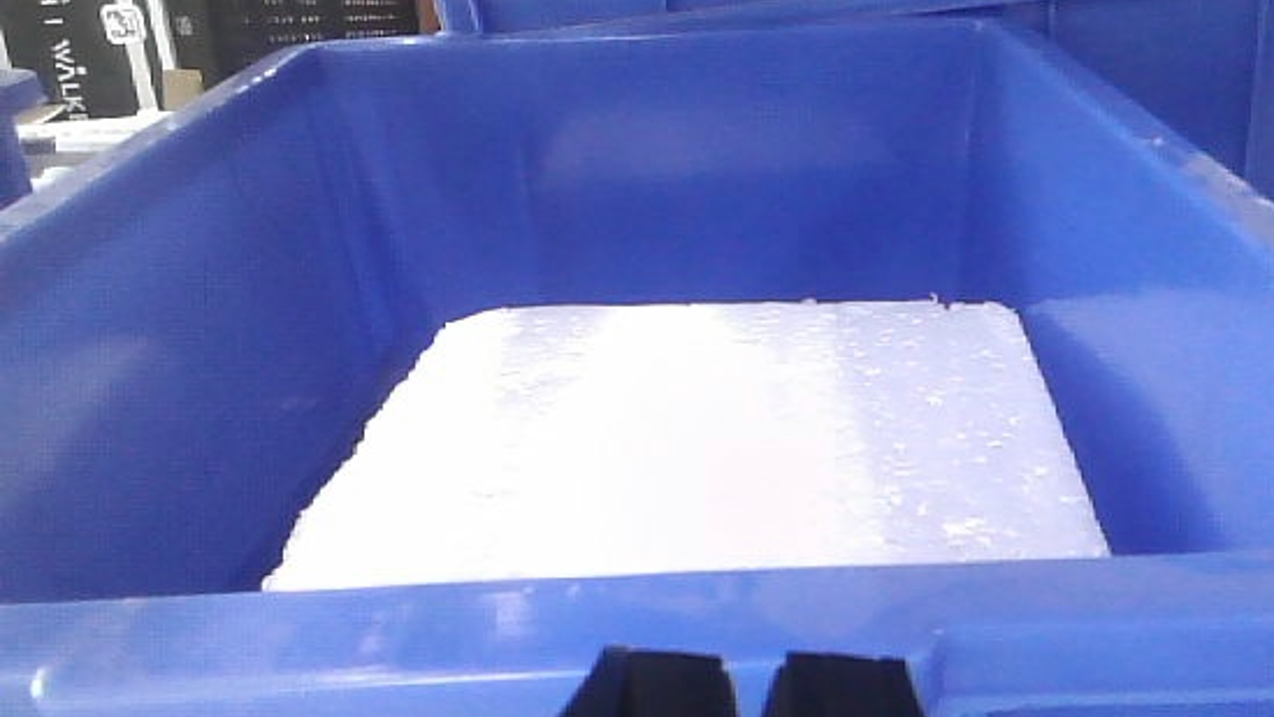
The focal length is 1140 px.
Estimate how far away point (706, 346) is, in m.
0.458
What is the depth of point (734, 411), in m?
0.408
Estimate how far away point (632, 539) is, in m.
0.341
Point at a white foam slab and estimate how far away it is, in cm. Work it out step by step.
Location: (739, 437)
Edges: (355, 451), (1057, 422)
Size in pixels = √((1057 - 355)² + (451 - 422)²) = 703 px
Actual size ≈ 24.1 cm
Distance from the camera = focal length × actual size / size in pixels = 1140 × 24.1 / 703 = 39.1 cm
